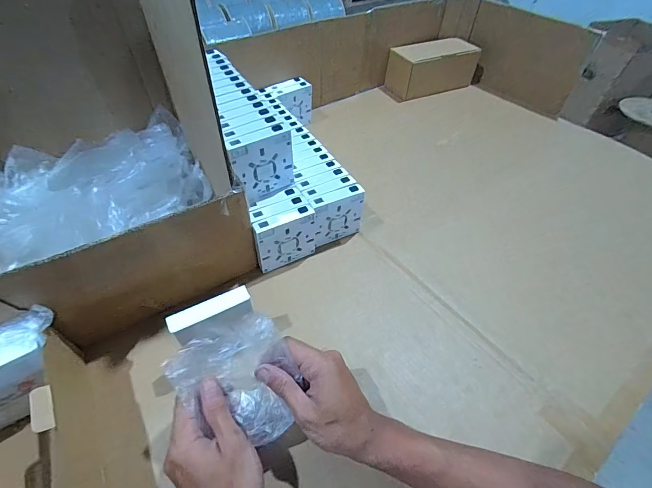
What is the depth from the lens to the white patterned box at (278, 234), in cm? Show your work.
Edge pixels: (255, 241), (315, 230)
True size across the view ≈ 8.7 cm
Apparent size = √((315 − 255)² + (241 − 230)²) = 61 px
Focal length ≈ 340 px
Distance = focal length × true size / apparent size = 340 × 8.7 / 61 = 48.5 cm
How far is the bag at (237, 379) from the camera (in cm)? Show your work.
Edge pixels: (210, 331), (269, 444)
True size across the view ≈ 11.6 cm
Apparent size = √((269 − 210)² + (444 − 331)²) = 127 px
Distance = focal length × true size / apparent size = 340 × 11.6 / 127 = 31.1 cm
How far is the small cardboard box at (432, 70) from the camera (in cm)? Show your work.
Edge pixels: (385, 75), (479, 58)
True size across the view ≈ 24.3 cm
Apparent size = √((479 − 385)² + (75 − 58)²) = 96 px
Distance = focal length × true size / apparent size = 340 × 24.3 / 96 = 86.1 cm
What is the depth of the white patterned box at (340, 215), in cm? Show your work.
Edge pixels: (357, 183), (316, 248)
True size across the view ≈ 11.8 cm
Apparent size = √((357 − 316)² + (248 − 183)²) = 77 px
Distance = focal length × true size / apparent size = 340 × 11.8 / 77 = 52.1 cm
